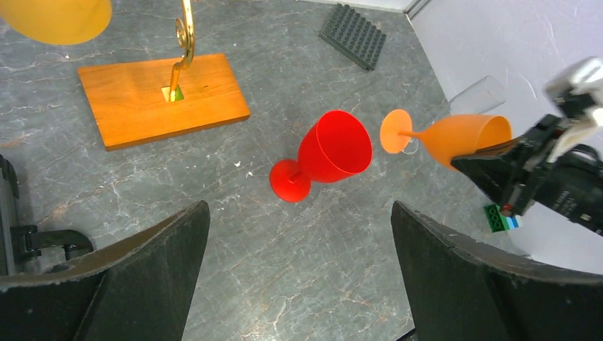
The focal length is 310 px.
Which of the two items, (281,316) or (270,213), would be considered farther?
(270,213)

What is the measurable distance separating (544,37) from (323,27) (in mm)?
468

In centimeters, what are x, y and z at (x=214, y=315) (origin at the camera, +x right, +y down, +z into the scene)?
(-12.1, 18.9, 40.1)

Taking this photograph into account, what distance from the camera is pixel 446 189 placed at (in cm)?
68.7

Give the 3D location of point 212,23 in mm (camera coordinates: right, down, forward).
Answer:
(-170, -268, 553)

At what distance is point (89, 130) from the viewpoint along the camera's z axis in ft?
1.34

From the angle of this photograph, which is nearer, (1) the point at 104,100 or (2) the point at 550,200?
(2) the point at 550,200

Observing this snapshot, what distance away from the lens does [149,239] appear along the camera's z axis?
3.79 inches

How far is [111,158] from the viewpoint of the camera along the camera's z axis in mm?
409

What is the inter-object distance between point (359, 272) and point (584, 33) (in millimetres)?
633

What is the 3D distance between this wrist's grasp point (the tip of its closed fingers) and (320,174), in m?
0.24

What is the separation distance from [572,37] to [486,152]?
481mm

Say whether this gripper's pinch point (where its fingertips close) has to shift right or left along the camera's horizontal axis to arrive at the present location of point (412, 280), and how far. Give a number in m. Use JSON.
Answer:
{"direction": "right", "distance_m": 0.044}

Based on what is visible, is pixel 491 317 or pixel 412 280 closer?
pixel 491 317

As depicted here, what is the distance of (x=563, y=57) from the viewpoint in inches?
24.84

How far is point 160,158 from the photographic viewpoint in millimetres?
436

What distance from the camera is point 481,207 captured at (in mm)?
723

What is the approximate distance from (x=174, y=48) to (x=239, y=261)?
1.180 feet

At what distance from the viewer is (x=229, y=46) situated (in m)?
0.55

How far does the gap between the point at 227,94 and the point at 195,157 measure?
0.377ft

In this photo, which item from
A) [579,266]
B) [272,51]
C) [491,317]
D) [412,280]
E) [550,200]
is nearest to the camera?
[491,317]

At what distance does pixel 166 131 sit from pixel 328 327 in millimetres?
376

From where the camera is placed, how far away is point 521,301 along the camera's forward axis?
61mm

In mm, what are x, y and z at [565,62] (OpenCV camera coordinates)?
(531, -222, 623)

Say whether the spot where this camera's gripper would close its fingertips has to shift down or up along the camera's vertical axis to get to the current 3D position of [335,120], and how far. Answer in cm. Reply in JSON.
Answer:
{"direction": "up", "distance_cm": 8.6}

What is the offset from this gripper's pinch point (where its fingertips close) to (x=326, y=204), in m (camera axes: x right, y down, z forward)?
(0.037, 0.038, 0.386)

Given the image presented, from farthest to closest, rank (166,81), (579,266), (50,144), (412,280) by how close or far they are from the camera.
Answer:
(579,266)
(166,81)
(50,144)
(412,280)
